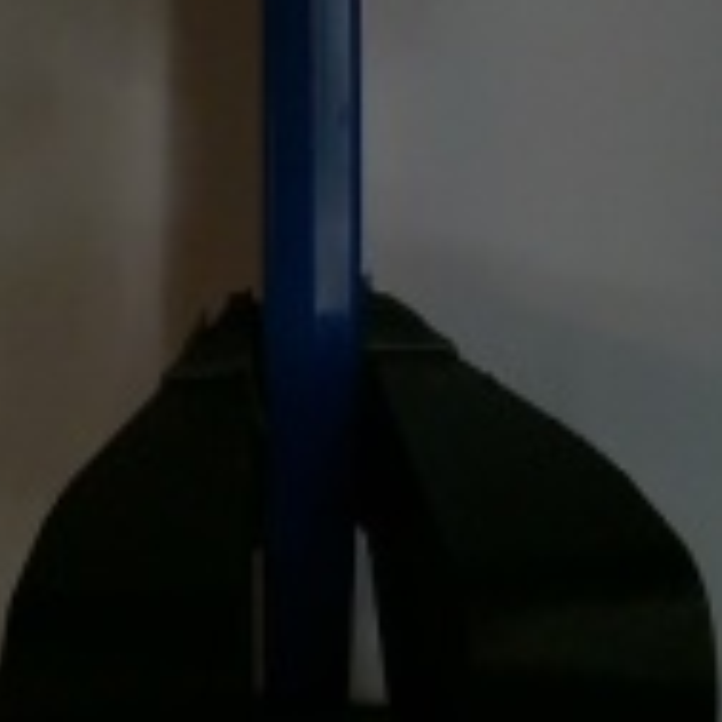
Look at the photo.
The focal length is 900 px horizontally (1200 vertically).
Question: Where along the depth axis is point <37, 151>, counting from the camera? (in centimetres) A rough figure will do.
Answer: 16 centimetres

